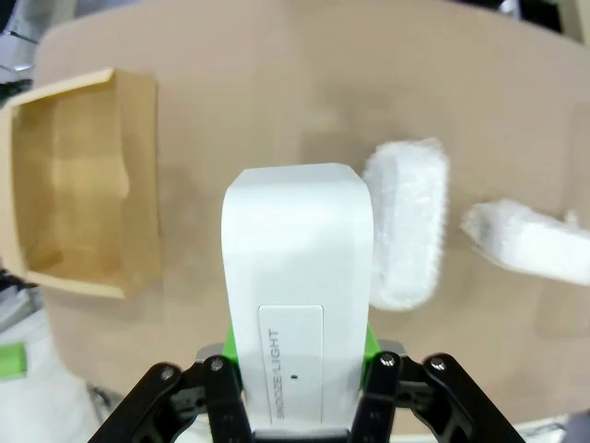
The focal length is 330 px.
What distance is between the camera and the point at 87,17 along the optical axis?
34.2cm

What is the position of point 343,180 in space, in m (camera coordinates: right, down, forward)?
(0.014, -0.014, 0.096)

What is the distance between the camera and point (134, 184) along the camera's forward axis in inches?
12.89

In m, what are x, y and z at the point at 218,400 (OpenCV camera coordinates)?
(-0.022, 0.050, 0.087)

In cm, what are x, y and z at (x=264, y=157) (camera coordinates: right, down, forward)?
(-3.4, -7.8, 36.3)

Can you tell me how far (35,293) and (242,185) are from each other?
83.92 inches

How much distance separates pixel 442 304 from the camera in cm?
38.0

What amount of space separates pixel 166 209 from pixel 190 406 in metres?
0.327

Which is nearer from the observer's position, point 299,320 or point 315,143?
point 299,320

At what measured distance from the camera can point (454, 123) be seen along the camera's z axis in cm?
33.1

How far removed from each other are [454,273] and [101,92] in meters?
0.497

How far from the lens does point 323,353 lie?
0.105 m

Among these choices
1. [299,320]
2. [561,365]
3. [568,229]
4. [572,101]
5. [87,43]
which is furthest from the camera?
[561,365]

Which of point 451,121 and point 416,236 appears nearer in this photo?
point 416,236

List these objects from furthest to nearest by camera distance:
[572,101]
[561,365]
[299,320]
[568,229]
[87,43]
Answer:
[561,365] > [87,43] > [572,101] > [568,229] > [299,320]

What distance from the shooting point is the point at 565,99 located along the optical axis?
302 mm

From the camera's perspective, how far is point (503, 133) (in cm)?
32.6

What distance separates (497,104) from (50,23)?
6.692 feet

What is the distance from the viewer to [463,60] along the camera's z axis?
1.026 ft

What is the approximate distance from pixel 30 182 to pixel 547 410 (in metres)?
0.881

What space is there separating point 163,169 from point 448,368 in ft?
1.211

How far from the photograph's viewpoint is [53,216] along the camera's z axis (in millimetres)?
403

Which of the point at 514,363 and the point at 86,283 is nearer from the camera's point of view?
the point at 86,283
